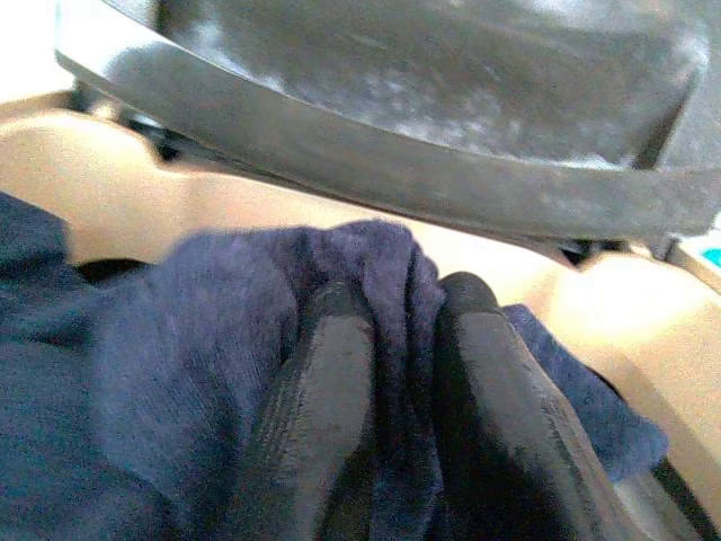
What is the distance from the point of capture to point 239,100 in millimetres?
270

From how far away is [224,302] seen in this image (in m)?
0.08

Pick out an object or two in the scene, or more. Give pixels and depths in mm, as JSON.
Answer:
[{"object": "navy garment", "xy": [204, 373], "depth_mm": 76}]

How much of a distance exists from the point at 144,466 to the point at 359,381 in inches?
1.59

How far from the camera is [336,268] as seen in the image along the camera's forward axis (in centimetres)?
9.3

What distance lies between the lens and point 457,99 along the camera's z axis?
0.931 ft

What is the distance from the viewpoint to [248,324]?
0.08 m

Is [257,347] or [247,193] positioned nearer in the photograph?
[257,347]

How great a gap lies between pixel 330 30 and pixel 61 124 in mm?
157

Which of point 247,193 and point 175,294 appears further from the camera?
point 247,193

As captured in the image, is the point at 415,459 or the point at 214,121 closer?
the point at 415,459

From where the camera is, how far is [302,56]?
26.9 cm

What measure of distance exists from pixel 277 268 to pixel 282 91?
213 millimetres

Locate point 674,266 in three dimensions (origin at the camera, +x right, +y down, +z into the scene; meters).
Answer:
(0.218, 0.002, 0.323)

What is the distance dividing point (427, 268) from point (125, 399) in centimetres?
5.8

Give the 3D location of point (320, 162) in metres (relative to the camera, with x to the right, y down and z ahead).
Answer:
(-0.026, -0.063, 0.284)

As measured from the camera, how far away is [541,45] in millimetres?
277

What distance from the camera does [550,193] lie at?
297 mm
